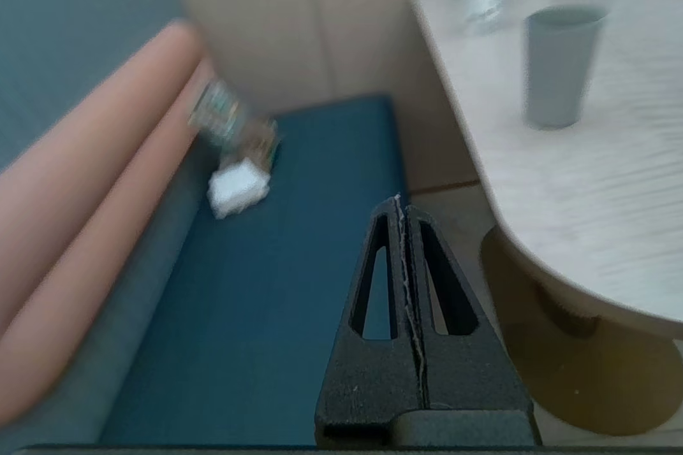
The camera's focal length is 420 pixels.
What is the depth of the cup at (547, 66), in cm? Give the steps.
Real size ~ 6.4 cm
Edge pixels: (525, 66), (590, 67)
Apparent size = sqrt((590 - 525)**2 + (67 - 66)**2) = 65 px
Depth = focal length * real size / apparent size = 420 * 6.4 / 65 = 41.4 cm
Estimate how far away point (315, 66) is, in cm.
137.9
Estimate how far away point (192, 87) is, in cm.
100.7
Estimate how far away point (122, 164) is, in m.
0.71
